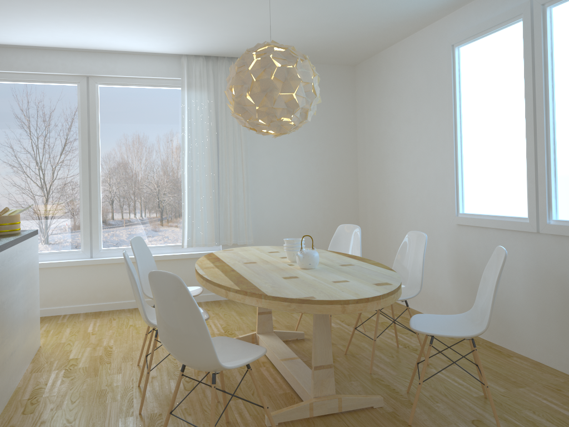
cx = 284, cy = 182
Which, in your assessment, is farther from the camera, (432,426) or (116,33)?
(116,33)

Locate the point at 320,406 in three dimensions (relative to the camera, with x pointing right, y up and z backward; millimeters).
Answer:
(196, -1209, -2653)

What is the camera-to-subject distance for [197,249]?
18.0ft

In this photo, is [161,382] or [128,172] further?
[128,172]

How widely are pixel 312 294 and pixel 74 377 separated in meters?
1.97

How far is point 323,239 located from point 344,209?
449 mm

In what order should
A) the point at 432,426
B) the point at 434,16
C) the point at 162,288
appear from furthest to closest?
the point at 434,16
the point at 432,426
the point at 162,288

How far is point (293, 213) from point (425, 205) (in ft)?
5.48

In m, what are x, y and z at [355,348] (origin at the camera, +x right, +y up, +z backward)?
(0.54, -1.27, -3.75)

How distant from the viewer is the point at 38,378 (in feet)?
10.9

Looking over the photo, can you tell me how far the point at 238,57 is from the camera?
552cm

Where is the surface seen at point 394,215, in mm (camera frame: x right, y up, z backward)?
(1166, -349, -5199)

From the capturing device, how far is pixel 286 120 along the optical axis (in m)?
3.11

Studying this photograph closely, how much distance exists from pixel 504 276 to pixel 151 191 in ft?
11.8

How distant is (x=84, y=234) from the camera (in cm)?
514

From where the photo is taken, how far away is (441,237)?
14.5ft

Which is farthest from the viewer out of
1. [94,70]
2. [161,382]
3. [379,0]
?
[94,70]

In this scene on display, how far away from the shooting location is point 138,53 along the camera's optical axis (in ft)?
17.3

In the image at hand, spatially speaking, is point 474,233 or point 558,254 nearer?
point 558,254

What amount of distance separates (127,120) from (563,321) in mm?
4387

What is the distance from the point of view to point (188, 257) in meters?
5.35

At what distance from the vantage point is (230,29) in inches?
177

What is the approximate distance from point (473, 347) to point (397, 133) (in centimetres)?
273
